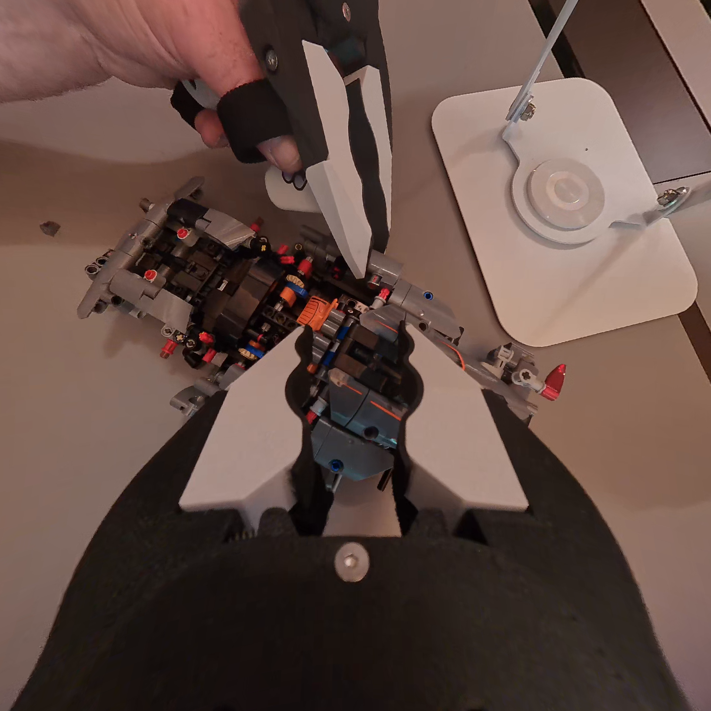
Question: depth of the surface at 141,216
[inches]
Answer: Approximately 8.8 inches.

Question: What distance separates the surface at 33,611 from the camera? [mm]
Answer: Approximately 174 millimeters.

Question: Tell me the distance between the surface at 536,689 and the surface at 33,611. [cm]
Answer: Approximately 27.2 centimeters.

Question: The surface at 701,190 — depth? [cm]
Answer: Approximately 20.8 centimeters.

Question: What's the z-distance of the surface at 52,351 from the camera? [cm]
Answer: Approximately 20.3 centimeters.

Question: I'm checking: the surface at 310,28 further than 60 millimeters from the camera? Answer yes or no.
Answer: Yes.

